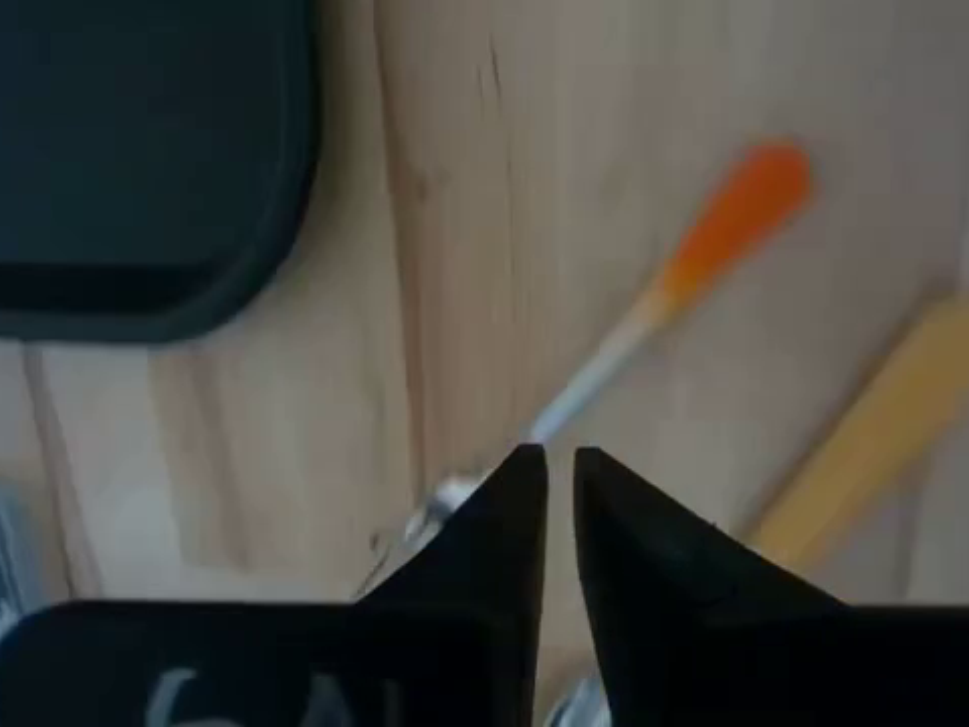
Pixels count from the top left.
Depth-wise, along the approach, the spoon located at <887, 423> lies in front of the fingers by 4.5 centimeters.
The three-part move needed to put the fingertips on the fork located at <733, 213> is 4.4 centimeters right, 3.7 centimeters up and 6.3 centimeters forward.
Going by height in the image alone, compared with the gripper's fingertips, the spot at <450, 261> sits higher.
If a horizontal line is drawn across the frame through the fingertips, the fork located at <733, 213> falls above it.
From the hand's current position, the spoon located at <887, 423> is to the right.
